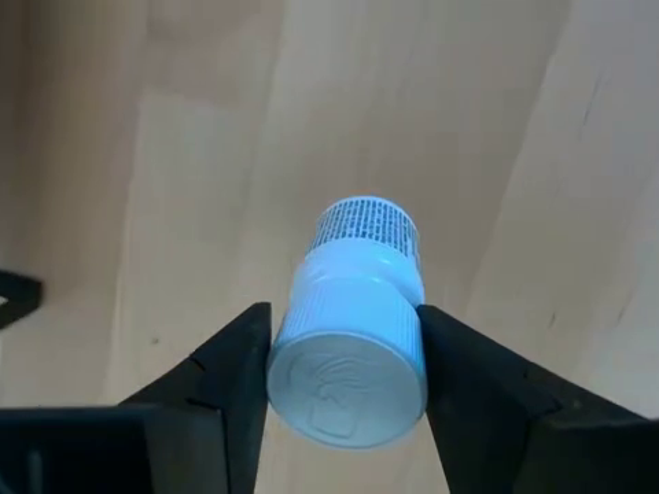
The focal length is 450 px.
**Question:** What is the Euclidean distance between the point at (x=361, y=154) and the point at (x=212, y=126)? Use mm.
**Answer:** About 57 millimetres apart.

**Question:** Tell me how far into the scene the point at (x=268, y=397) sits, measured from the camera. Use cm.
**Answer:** Estimated at 9.1 centimetres.

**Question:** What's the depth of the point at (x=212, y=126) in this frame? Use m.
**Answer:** Roughly 0.167 metres from the viewpoint.

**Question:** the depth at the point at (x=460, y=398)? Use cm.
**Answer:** I'd say 8.4 centimetres.

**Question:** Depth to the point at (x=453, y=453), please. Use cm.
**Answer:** The camera is 8.8 centimetres from the point at (x=453, y=453).

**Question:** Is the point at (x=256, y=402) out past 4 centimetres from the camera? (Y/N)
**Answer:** Y

